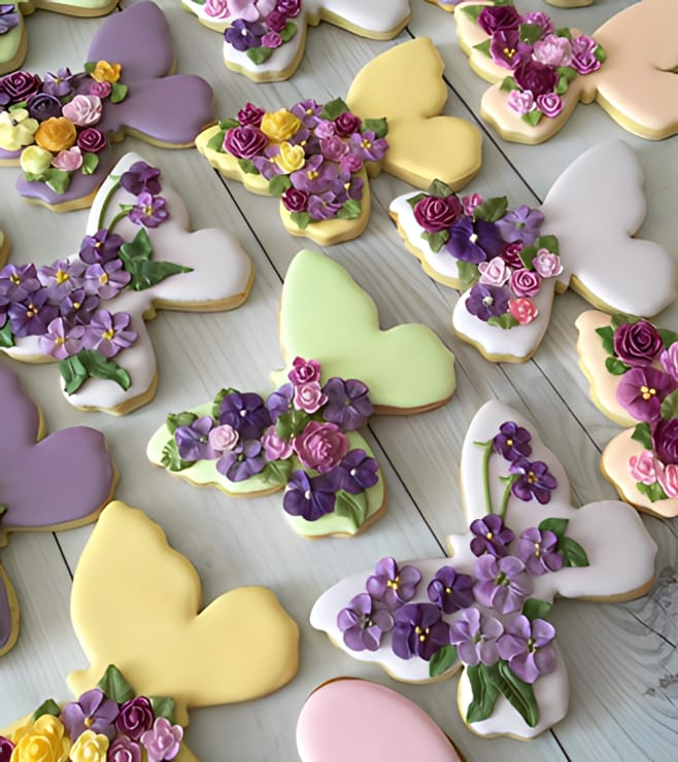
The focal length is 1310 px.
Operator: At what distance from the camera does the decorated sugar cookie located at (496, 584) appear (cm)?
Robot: 34.6cm.
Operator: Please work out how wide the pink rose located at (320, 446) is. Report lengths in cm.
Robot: 1.4cm.
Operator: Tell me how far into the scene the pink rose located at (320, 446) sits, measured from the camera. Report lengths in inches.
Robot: 14.0in.
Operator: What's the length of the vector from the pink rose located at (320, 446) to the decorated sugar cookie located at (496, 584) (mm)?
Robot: 60mm.
